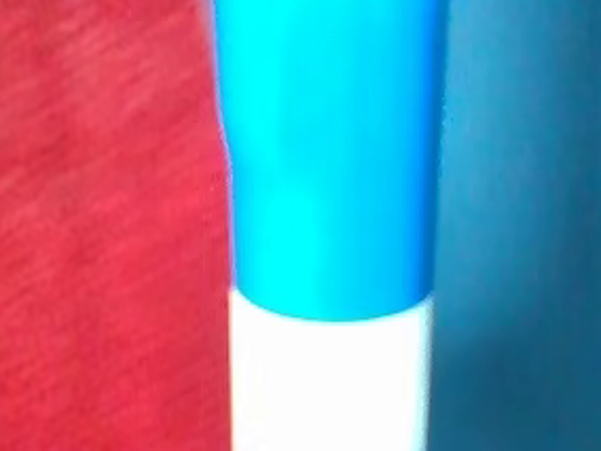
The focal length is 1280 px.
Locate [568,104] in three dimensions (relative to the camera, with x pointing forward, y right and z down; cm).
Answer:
(17.0, 3.5, -1.6)

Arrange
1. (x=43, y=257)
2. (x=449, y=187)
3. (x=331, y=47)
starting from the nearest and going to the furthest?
1. (x=331, y=47)
2. (x=449, y=187)
3. (x=43, y=257)

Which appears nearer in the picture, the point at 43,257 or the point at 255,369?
the point at 255,369

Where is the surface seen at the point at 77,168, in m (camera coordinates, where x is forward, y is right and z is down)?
(0.189, -0.033, -0.008)

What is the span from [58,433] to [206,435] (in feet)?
0.08

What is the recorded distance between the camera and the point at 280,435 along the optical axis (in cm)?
9.7

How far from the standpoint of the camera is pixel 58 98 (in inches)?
7.32

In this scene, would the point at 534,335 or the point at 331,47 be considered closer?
the point at 331,47

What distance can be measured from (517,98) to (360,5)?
90 mm

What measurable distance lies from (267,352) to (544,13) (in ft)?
0.28

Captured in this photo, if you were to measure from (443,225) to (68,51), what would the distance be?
58mm

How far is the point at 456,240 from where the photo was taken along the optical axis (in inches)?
6.96

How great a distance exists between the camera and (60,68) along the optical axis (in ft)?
0.60

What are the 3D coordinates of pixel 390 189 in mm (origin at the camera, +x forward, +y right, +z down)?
(89, 6, -2)

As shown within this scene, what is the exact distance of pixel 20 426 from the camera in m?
0.20

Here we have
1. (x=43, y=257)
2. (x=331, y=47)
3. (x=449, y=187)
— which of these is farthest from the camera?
(x=43, y=257)

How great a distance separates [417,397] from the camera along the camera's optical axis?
0.323 ft

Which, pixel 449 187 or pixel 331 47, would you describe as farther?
pixel 449 187

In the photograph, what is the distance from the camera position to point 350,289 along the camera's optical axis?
91mm

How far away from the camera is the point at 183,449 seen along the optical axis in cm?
20.4

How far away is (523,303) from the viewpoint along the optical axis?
7.06 inches

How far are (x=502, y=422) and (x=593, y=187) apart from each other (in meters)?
0.04
